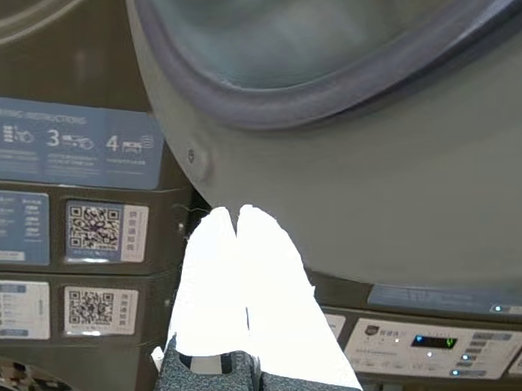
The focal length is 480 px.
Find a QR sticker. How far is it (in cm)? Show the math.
Position in the image: (104, 231)
Opposite edges: (65, 231), (146, 231)
Apparent size = 146 - 65 = 81 px
True size ≈ 10.0 cm
Distance from the camera = focal length × true size / apparent size = 480 × 10.0 / 81 = 59.3 cm
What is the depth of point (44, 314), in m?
0.668
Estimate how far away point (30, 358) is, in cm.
71.2
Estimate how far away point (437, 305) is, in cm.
66.8
